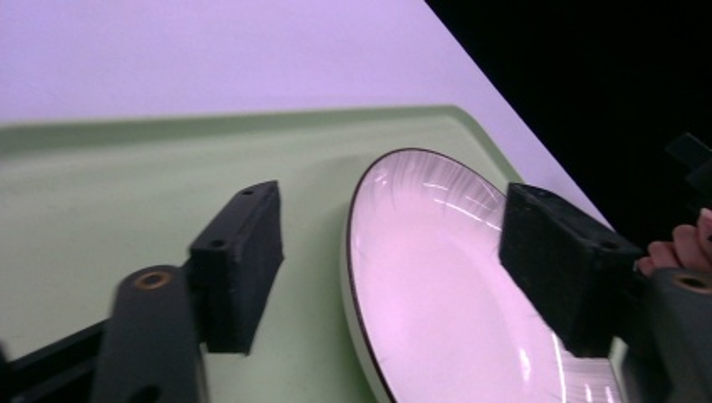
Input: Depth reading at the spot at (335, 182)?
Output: 203 mm
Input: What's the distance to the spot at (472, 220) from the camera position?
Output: 239 mm
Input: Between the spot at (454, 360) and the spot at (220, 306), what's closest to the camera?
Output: the spot at (220, 306)
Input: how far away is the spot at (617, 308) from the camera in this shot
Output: 73 mm
